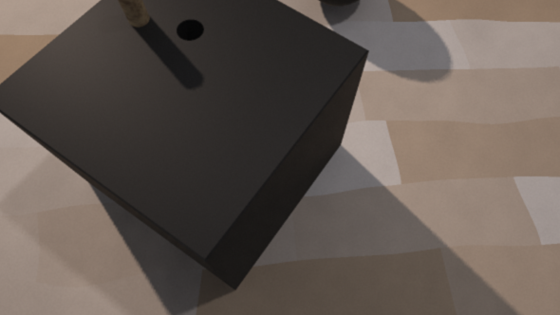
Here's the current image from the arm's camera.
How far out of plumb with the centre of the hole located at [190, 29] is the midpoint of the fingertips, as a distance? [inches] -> 3.7 in
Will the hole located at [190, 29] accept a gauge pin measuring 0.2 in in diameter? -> yes
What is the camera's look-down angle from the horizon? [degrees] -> 65°
